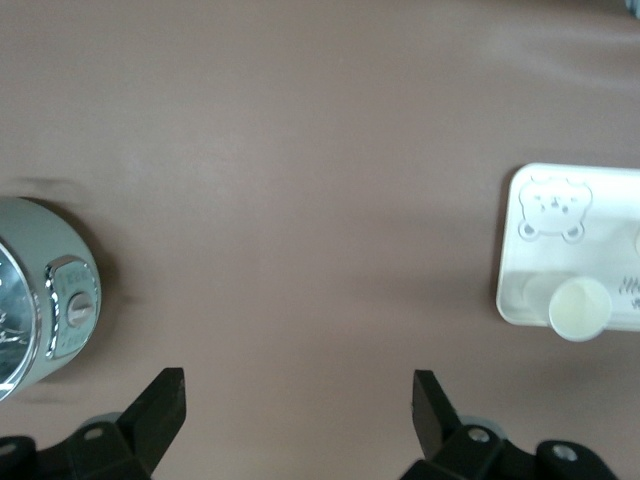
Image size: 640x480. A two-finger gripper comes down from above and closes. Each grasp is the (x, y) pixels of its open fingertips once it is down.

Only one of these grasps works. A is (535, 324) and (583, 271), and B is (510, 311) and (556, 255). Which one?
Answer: A

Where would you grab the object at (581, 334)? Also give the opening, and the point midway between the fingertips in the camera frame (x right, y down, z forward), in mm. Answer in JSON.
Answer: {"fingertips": [[549, 334], [582, 271]], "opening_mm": 90, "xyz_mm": [309, 75, 489]}

